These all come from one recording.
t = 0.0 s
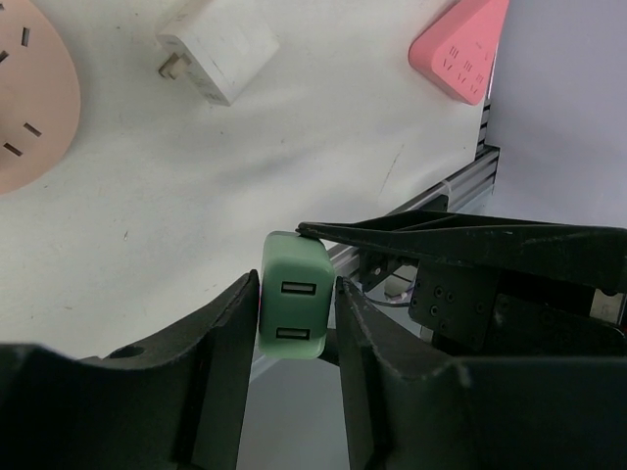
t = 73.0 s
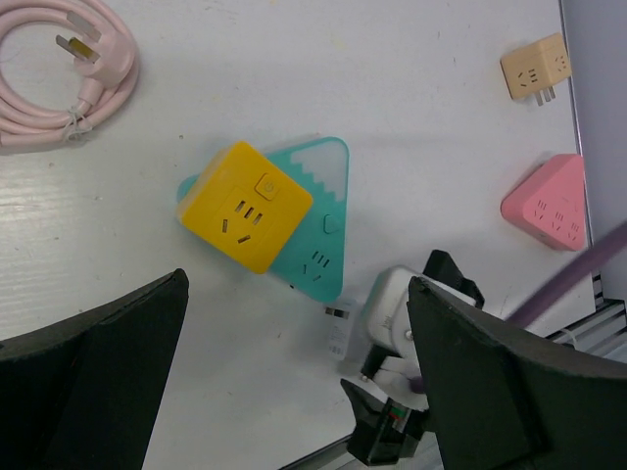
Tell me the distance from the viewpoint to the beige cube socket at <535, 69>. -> 46.9 centimetres
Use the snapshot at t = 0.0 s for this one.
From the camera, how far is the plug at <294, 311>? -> 14.1 centimetres
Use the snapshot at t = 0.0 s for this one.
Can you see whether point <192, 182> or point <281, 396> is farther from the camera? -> point <281, 396>
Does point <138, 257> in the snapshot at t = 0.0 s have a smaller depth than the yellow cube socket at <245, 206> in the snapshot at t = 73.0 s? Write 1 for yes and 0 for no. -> 0
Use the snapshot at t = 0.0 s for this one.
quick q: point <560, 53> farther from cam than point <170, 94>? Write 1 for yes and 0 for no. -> 1
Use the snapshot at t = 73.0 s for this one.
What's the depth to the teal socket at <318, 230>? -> 30.5 centimetres
